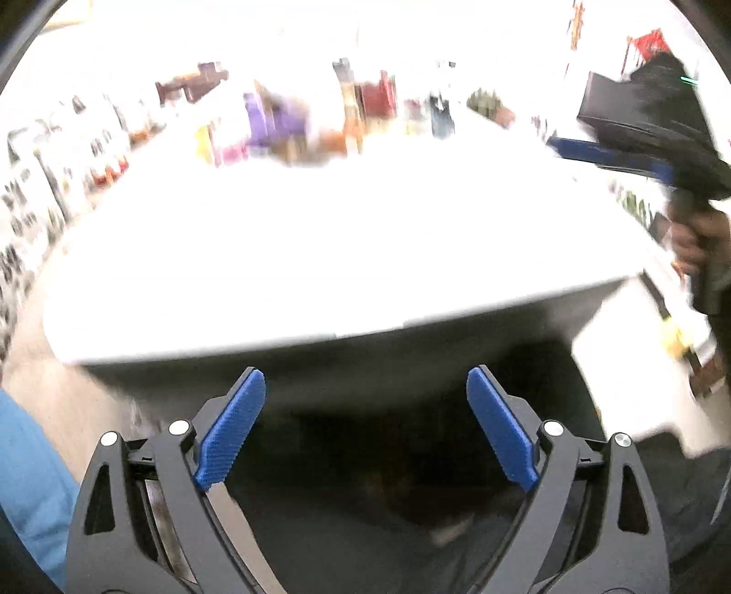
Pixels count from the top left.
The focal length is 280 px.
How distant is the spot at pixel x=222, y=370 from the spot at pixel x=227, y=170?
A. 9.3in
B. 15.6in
A.
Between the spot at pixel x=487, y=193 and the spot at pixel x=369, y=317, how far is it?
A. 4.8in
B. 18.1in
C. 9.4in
C.
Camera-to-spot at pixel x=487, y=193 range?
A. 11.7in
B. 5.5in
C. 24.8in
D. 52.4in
A.
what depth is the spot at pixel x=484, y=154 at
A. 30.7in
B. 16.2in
B.
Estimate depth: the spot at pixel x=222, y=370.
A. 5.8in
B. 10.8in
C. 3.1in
A.
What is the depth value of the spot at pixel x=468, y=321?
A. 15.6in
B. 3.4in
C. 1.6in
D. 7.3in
D.
